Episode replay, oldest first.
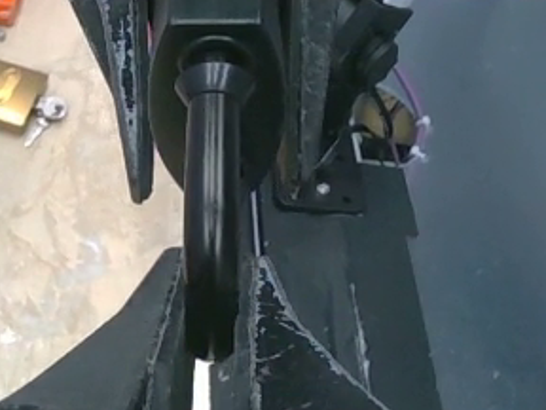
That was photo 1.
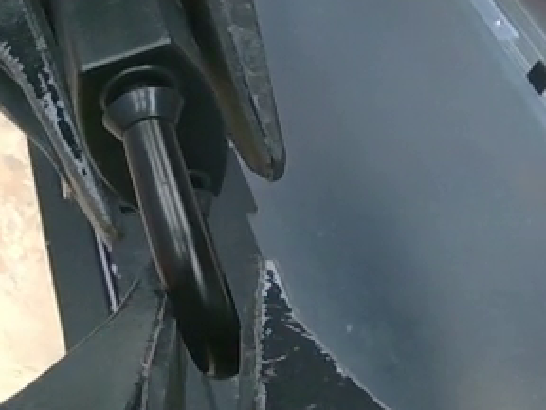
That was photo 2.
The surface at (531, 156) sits 29.4 inches from the camera.
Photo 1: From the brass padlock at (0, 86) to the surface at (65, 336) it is 7.8 inches.
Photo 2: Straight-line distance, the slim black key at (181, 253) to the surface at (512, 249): 23.1 inches.
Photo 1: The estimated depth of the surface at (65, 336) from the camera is 17.9 inches.
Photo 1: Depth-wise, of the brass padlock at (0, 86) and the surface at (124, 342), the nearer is the surface at (124, 342).
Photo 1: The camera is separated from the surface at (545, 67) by 29.6 inches.
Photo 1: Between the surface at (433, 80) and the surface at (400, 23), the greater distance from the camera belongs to the surface at (433, 80).
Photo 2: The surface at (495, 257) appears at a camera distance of 25.3 inches.
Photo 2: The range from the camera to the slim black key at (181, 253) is 4.5 inches.
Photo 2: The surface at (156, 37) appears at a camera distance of 4.8 inches.
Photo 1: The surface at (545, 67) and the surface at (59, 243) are 20.5 inches apart.
